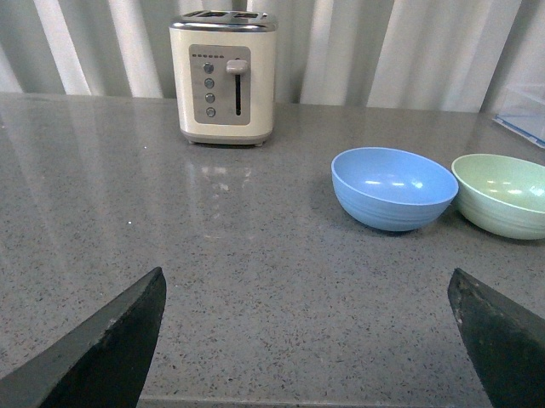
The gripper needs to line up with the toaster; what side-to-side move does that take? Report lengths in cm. left by 7.4 cm
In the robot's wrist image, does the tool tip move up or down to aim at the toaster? up
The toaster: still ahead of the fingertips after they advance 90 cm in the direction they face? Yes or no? no
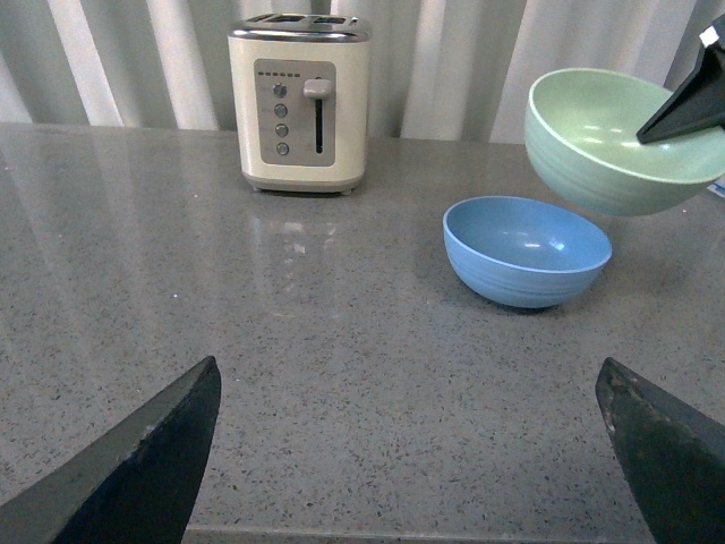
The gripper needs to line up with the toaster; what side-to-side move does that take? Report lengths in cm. left by 7.2 cm
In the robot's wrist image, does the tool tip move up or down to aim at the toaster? up
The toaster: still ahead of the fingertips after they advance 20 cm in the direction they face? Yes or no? yes
